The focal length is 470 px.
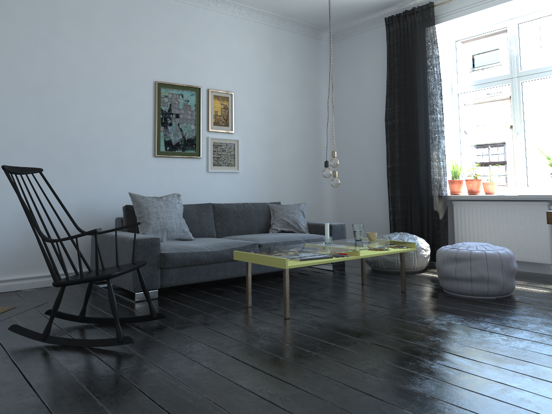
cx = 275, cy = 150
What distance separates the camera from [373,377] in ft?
6.93

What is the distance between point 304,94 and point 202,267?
10.5 feet

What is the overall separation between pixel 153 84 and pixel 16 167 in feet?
7.54

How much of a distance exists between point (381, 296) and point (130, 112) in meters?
3.03

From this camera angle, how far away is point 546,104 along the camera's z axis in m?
5.05

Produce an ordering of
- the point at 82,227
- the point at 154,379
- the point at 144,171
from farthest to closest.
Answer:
the point at 144,171, the point at 82,227, the point at 154,379

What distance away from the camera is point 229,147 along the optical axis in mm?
5629

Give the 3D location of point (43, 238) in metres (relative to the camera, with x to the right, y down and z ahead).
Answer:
(-1.30, 0.49, 2.65)

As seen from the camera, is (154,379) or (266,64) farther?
(266,64)

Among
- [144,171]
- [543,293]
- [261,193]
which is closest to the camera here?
[543,293]

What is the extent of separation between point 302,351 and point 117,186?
295cm

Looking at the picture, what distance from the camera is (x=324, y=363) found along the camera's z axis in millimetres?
2290

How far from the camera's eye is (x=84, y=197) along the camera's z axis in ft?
14.9

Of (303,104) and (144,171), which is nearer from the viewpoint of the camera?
(144,171)

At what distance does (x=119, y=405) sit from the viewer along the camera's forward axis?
1861mm

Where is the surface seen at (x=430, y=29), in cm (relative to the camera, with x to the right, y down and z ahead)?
(178, -139, 546)

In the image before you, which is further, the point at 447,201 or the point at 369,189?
the point at 369,189

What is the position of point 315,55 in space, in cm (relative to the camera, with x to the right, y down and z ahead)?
(55, -132, 664)

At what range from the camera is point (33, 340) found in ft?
8.88

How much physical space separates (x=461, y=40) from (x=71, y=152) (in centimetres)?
464

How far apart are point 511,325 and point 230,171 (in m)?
3.44

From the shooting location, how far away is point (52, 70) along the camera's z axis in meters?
4.45

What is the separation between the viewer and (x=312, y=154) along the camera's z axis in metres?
6.47
